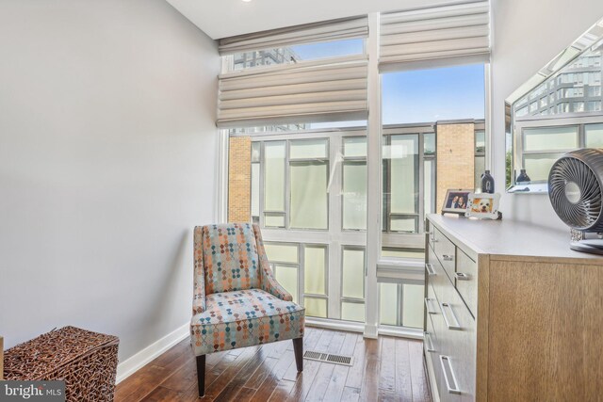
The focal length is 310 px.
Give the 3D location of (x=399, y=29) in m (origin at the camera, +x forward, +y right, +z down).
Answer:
(2.51, 0.80, -1.39)

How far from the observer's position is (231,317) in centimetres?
192

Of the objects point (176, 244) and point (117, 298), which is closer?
point (117, 298)

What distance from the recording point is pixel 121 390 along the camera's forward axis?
1.87m

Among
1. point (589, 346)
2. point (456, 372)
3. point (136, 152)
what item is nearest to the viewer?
point (589, 346)

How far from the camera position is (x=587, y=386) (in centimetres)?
71

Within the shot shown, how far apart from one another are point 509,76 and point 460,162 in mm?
698

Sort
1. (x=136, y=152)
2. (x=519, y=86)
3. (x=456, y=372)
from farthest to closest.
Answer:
(x=136, y=152) > (x=519, y=86) > (x=456, y=372)

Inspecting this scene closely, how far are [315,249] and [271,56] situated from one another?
73.0 inches

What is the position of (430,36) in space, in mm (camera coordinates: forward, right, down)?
(2428, 1007, -1291)

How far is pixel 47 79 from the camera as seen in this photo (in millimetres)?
1574

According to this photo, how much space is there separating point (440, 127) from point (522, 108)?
32.8 inches

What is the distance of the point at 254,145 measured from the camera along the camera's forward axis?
10.1 ft

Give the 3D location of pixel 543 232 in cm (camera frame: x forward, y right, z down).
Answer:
(125, 98, 13)

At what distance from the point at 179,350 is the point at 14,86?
77.3 inches

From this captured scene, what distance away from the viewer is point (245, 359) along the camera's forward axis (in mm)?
2246

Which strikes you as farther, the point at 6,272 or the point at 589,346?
the point at 6,272

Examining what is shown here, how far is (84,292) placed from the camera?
1764 mm

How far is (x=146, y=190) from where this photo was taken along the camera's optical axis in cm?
218

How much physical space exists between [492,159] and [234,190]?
7.46ft

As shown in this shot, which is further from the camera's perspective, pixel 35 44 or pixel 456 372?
pixel 35 44

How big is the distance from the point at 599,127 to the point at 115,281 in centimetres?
251

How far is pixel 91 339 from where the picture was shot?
1.49 metres
